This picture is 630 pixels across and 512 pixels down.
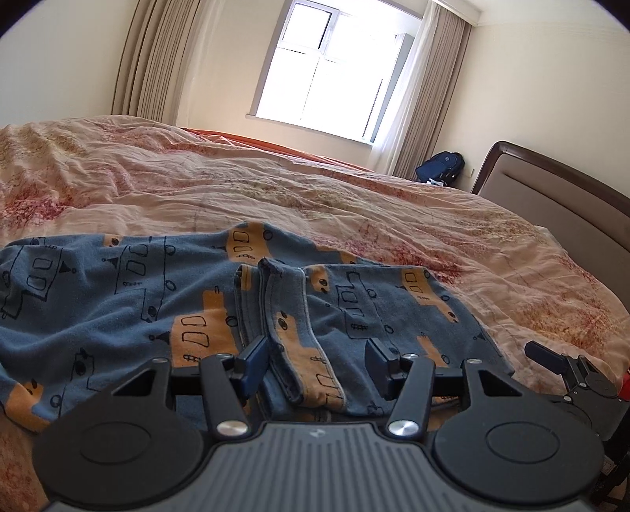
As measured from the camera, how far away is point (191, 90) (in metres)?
1.93

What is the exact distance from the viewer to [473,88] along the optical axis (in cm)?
204.2

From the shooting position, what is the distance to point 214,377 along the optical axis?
0.273ft

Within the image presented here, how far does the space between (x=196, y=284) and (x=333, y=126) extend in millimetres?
3394

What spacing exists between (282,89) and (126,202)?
3.10 m

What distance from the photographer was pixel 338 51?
8.629ft

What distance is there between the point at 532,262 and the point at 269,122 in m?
2.50

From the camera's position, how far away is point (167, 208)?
292 mm

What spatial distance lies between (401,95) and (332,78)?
3.041 feet

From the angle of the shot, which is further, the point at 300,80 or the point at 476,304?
the point at 300,80

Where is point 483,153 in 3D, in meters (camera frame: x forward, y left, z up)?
(1.987, -1.359, 0.988)

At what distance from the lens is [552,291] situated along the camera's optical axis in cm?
40.1

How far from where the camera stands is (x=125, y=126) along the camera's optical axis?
1.632ft

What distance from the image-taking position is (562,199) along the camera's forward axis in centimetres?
116.7

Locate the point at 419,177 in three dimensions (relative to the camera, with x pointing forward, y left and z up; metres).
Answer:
(2.353, -0.879, 0.832)

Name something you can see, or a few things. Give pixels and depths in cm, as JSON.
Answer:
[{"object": "padded headboard", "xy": [551, 197], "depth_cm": 123.8}, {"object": "pink floral bedspread", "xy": [315, 189], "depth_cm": 48.4}, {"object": "dark blue backpack", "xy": [439, 167], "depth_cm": 226.6}]

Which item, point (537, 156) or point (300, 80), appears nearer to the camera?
point (537, 156)

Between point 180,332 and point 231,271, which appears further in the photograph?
point 231,271
